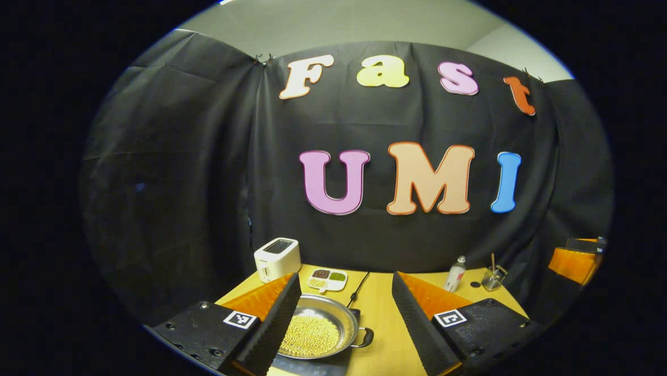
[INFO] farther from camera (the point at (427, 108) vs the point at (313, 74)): the point at (313, 74)
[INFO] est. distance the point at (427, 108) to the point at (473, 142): 22.8 centimeters
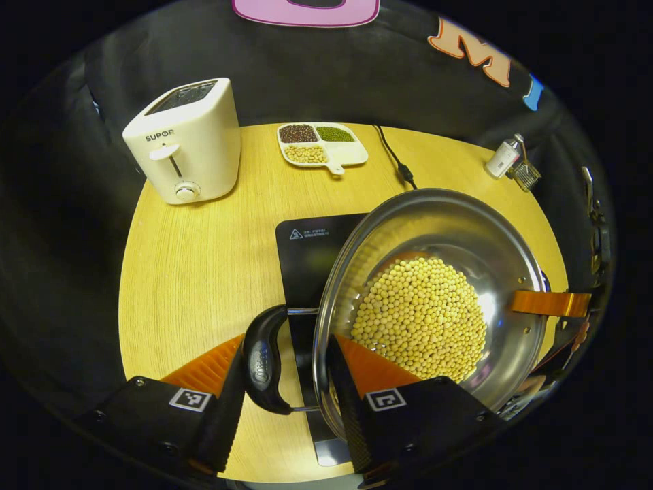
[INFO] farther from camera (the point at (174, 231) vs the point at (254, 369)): the point at (174, 231)
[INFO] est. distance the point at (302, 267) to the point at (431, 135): 54.2 centimeters
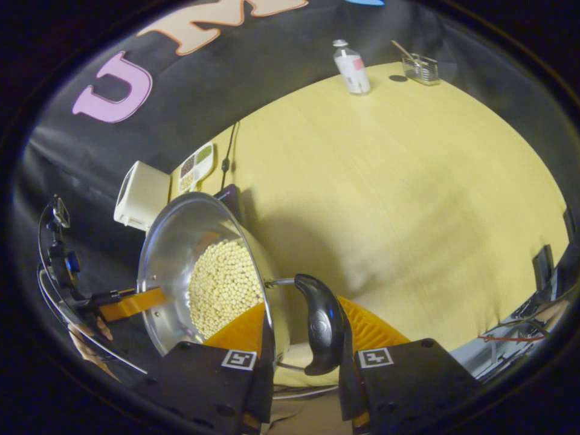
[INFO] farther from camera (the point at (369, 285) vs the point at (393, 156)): the point at (393, 156)
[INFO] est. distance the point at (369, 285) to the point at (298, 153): 31.1 centimeters
